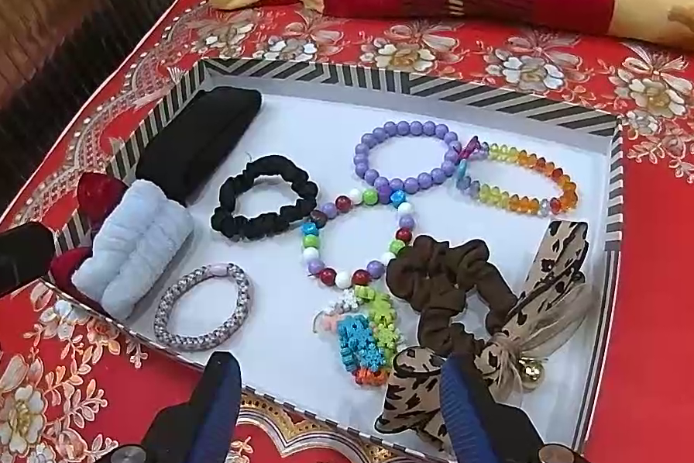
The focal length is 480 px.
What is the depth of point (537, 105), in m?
0.280
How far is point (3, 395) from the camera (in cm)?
27.3
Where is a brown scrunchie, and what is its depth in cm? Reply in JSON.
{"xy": [434, 275], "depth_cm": 24.6}
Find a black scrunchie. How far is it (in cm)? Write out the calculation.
Position in the image: (227, 222)
Endpoints: (219, 232), (303, 171)
Size in pixels = sqrt((303 - 219)**2 + (232 - 171)**2) = 104 px
Real size ~ 6.5 cm
Distance from the camera = focal length * real size / size in pixels = 480 * 6.5 / 104 = 30.0 cm
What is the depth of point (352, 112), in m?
0.348
